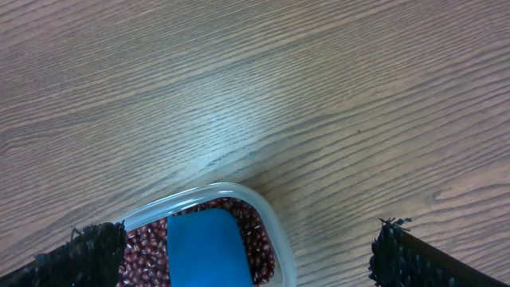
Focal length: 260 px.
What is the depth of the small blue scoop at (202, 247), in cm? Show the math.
Actual size ≈ 5.0 cm
Opposite edges: (167, 247), (243, 247)
Size in the image = 243 − 167 = 76 px
Distance = focal length × actual size ÷ size in the image = 260 × 5.0 ÷ 76 = 17.1 cm
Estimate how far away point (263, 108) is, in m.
0.273
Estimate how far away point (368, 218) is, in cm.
26.8
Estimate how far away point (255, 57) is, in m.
0.276
